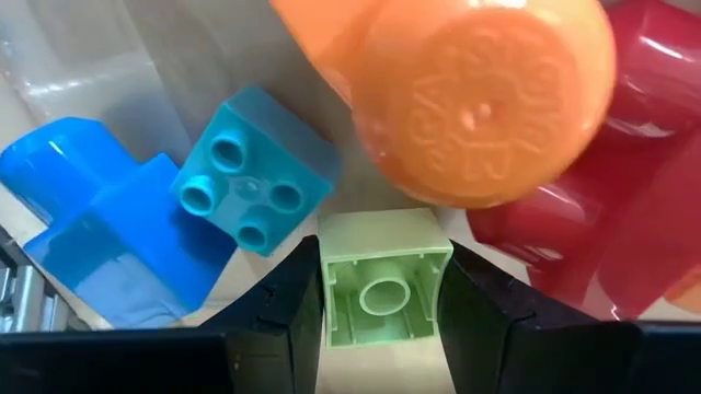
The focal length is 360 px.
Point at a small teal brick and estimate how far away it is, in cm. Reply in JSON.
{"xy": [259, 174], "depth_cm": 8.8}
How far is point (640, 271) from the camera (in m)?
0.072
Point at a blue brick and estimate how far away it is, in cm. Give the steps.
Location: (137, 255)
Opposite edges: (59, 281), (164, 154)
Size in the image = √((164 - 59)² + (281 - 154)²) = 165 px
True size ≈ 4.4 cm
Distance = focal length × true size / size in the image = 360 × 4.4 / 165 = 9.6 cm
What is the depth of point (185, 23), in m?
0.093
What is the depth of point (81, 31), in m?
0.097
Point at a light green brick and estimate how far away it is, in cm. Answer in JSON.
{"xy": [386, 246], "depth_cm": 8.8}
